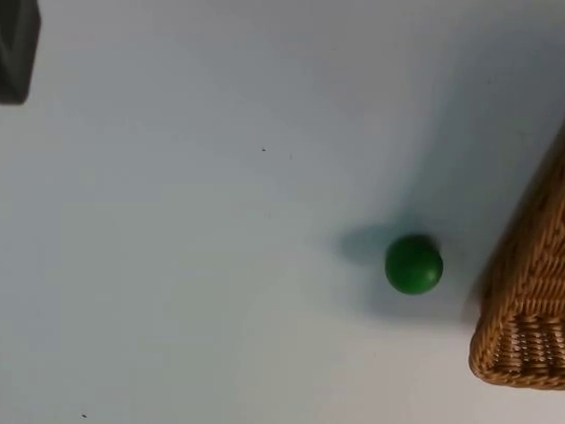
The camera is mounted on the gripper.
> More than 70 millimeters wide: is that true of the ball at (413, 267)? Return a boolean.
False
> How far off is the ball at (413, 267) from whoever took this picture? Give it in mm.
480
